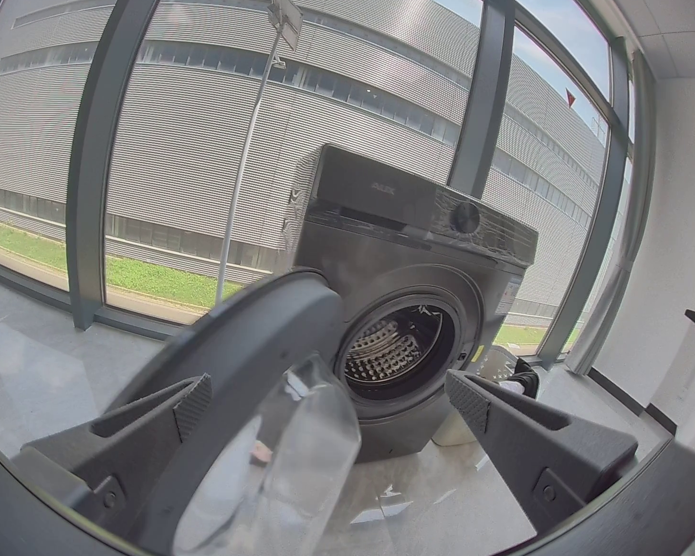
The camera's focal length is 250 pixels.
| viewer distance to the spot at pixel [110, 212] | 755 mm |
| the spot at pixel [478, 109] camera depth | 886 mm |
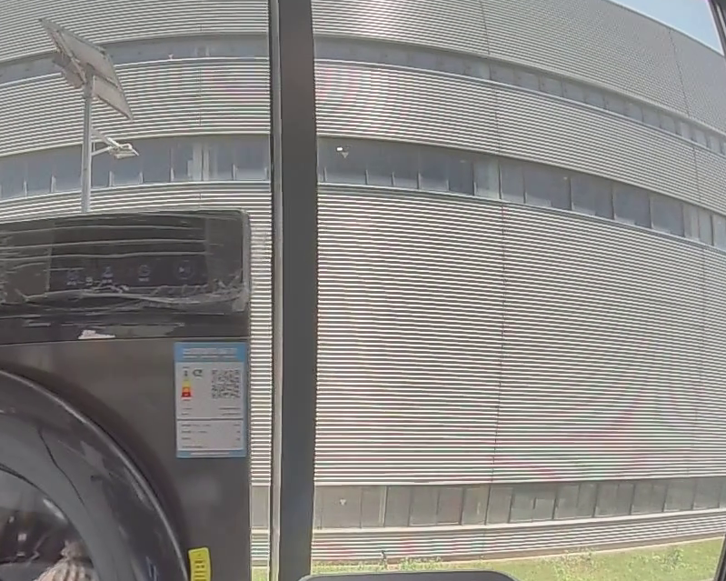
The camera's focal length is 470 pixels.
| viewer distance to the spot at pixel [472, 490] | 1078 mm |
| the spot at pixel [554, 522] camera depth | 1130 mm |
